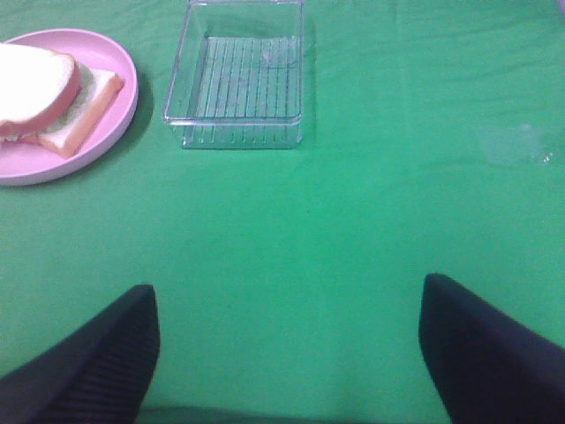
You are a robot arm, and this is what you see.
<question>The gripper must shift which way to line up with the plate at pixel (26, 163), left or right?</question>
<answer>left</answer>
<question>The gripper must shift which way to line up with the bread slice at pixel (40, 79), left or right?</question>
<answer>left</answer>
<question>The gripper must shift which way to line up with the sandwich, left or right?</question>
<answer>left</answer>
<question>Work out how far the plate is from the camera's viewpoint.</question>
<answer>approximately 0.439 meters</answer>
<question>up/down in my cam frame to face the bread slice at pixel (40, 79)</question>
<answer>up</answer>
